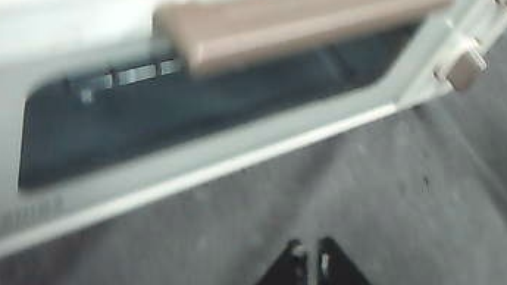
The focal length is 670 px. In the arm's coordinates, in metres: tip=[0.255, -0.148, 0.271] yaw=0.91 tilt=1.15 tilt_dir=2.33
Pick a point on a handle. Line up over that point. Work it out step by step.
Handle: pixel (303, 18)
Spot straight below the gripper: below the picture
Gap right in the picture ≈ 0.012 m
Gap up in the picture ≈ 0.126 m
Picture right, in the arm's axes = (cos(yaw), sin(yaw)) = (cos(0.91), sin(0.91)) = (0.614, 0.790)
Picture up, in the arm's axes = (-sin(yaw), cos(yaw)) = (-0.790, 0.614)
Move = gap right × picture right + gap up × picture up = 0.012 × (0.614, 0.790) + 0.126 × (-0.790, 0.614) = (-0.092, 0.087) m
Goal = tip + move = (0.255, -0.148) + (-0.092, 0.087) = (0.163, -0.061) m
Length of the move = √((-0.092)² + 0.087²) = 0.127 m
Lined up before moving (within 0.02 m)? 0.127 ≥ 0.02, so no
